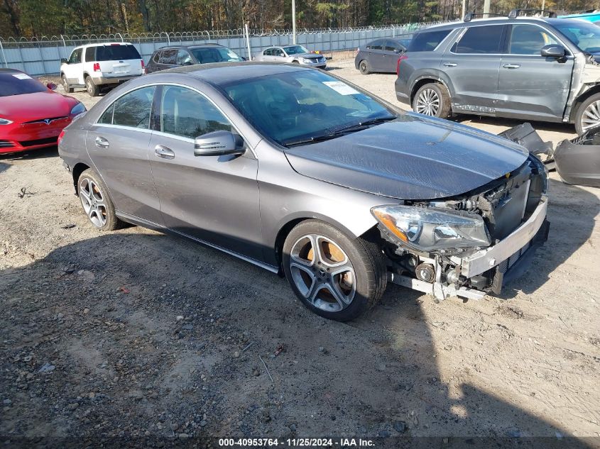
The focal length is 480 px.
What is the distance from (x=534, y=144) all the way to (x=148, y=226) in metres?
4.02

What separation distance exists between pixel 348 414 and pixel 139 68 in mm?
18140

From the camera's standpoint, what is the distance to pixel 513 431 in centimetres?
248

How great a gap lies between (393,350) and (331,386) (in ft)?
1.76

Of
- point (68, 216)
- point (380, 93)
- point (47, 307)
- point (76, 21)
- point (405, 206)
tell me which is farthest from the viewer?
point (76, 21)

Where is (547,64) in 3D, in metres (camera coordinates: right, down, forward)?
(3.90, -2.54, 7.54)

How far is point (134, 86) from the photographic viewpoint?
4.65 meters

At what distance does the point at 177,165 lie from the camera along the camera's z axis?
4.08 metres

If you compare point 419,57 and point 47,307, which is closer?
point 47,307

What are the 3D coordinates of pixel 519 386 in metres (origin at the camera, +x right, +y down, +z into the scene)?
(1.28, 0.94, 2.77)

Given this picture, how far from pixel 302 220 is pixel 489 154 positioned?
4.72 feet

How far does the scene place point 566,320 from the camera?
3330 mm

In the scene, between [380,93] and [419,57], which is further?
[380,93]

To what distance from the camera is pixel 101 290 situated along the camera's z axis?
4168 millimetres

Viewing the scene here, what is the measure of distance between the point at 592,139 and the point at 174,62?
42.4 feet

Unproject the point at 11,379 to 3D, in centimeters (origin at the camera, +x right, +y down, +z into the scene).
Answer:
(-186, 100, 307)

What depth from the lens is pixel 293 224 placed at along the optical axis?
3.48m

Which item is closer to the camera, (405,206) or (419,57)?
(405,206)

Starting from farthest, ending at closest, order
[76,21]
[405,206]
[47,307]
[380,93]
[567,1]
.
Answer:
[567,1] → [76,21] → [380,93] → [47,307] → [405,206]

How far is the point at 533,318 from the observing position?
3.36 metres

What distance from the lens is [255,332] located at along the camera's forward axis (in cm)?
344

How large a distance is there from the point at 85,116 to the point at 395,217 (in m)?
3.93

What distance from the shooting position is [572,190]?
5652 mm
